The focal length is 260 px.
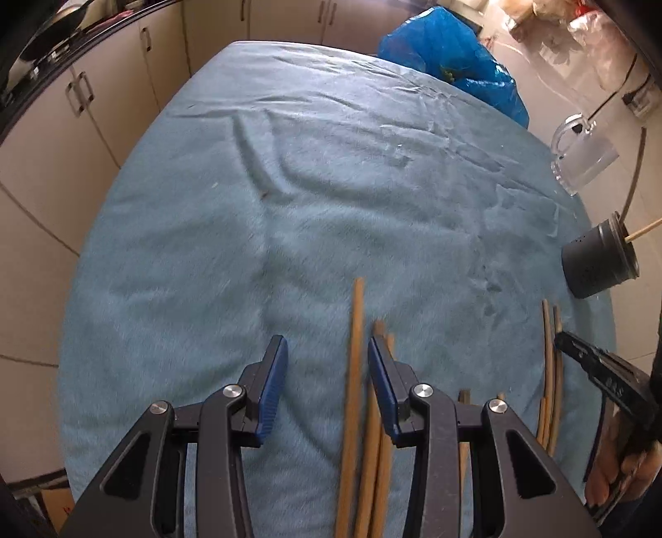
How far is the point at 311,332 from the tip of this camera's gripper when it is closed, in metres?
0.012

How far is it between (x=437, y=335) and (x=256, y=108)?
0.791ft

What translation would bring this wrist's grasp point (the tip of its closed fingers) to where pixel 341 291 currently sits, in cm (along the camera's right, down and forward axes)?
(0.8, -2.6, 1.8)

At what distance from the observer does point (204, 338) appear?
0.407 ft

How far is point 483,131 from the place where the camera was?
26.5cm

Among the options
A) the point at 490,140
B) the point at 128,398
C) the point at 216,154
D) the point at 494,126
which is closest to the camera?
the point at 128,398

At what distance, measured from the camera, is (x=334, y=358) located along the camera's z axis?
0.442 ft

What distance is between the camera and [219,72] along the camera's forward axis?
0.210 m

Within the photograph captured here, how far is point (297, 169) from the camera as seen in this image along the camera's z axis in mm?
173

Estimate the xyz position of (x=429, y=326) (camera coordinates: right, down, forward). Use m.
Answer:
(0.065, 0.032, 0.152)

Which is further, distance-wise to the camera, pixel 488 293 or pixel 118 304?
pixel 488 293

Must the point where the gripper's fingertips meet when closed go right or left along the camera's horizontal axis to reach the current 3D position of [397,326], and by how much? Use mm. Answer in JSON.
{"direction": "right", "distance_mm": 42}

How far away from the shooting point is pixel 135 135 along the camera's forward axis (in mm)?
731

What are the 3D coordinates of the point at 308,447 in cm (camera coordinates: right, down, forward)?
(-1.1, 9.2, 11.5)

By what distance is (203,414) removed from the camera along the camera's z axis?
0.063 m

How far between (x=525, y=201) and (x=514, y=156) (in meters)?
0.097

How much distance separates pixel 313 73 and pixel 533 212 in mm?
316

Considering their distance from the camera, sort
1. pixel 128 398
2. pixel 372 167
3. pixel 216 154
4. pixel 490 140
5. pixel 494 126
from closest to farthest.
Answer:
1. pixel 128 398
2. pixel 216 154
3. pixel 372 167
4. pixel 490 140
5. pixel 494 126

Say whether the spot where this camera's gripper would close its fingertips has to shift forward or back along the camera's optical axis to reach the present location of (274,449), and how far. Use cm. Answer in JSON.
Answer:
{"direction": "back", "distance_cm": 1.9}

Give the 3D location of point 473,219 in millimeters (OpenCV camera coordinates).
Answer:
(127, -51, 194)

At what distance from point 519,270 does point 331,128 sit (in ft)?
0.710

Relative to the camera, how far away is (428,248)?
17.2 centimetres

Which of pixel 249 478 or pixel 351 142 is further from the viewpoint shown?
pixel 351 142

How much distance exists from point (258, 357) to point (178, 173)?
14.4 centimetres

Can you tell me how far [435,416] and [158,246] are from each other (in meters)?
0.168

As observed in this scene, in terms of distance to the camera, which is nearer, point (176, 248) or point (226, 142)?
point (176, 248)

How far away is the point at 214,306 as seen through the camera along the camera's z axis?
0.430 ft
